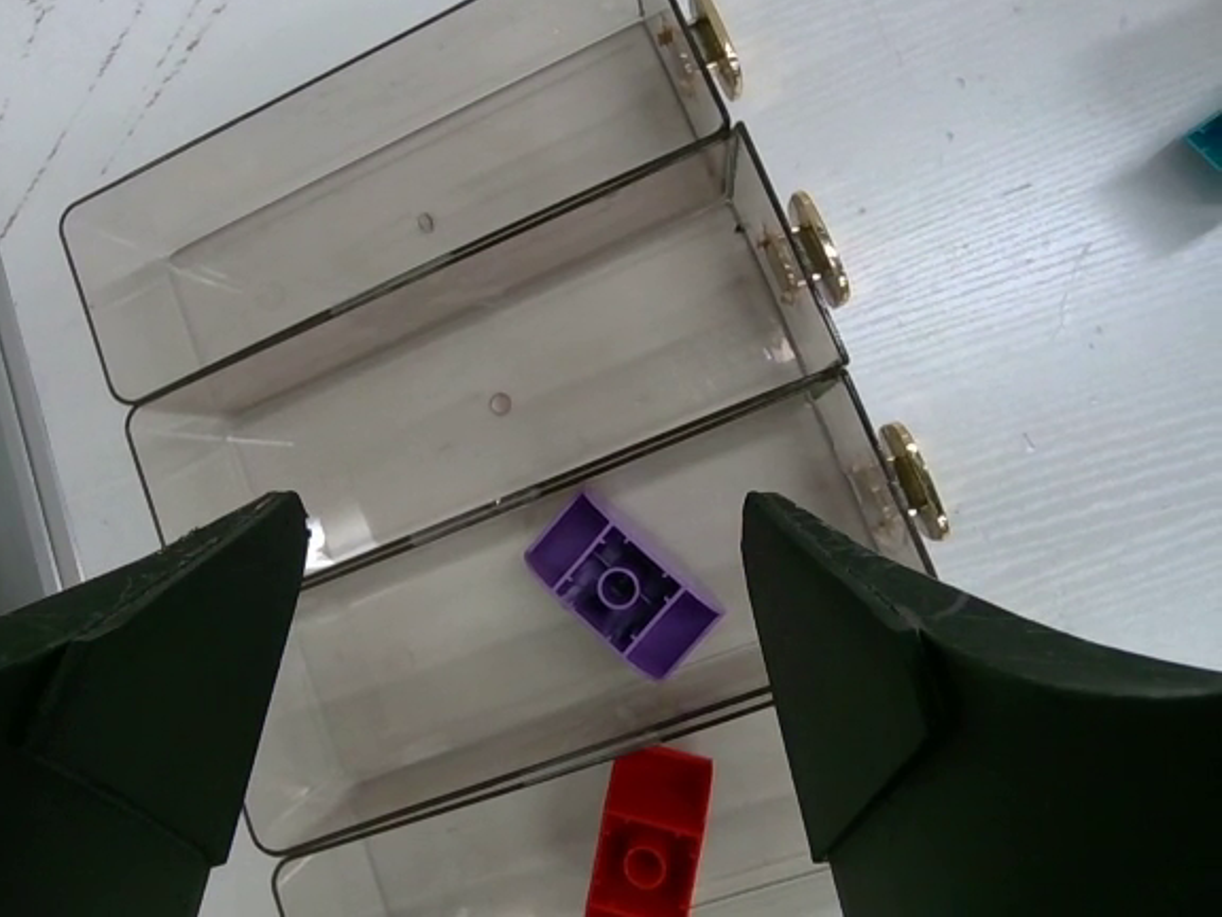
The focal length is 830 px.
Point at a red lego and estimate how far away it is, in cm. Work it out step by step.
Position in the image: (646, 837)
Edges: (599, 827), (701, 845)
Apparent span = √((701 - 599)² + (845 - 827)²) = 104 px
True span ≈ 3.2 cm
Depth = focal length · true span / apparent span = 830 · 3.2 / 104 = 25.5 cm
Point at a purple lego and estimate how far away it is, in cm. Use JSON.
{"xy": [624, 584], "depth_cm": 27.2}
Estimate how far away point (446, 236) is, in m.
0.33
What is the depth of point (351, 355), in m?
0.32
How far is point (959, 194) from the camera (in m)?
0.29
